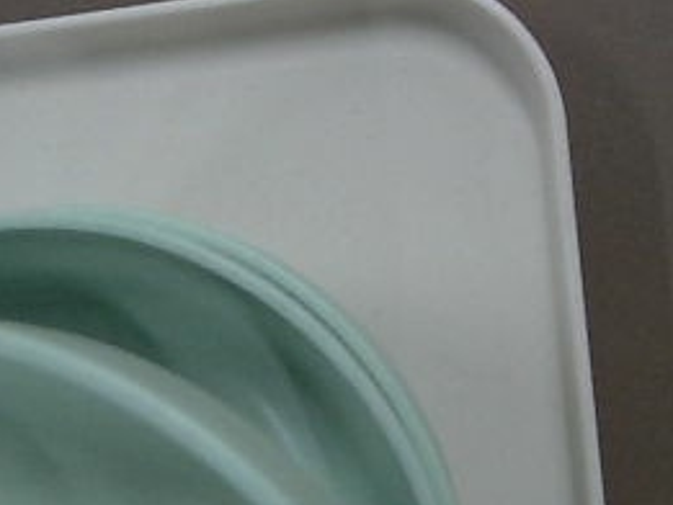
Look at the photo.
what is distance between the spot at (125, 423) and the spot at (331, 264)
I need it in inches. roughly 2.7 inches
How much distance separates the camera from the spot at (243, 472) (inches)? roughly 7.4 inches
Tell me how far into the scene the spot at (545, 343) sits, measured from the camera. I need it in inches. roughly 9.6 inches
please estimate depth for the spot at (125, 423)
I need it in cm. roughly 19.9 centimeters
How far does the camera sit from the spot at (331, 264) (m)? roughly 0.253 meters
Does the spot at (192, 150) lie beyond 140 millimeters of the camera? yes
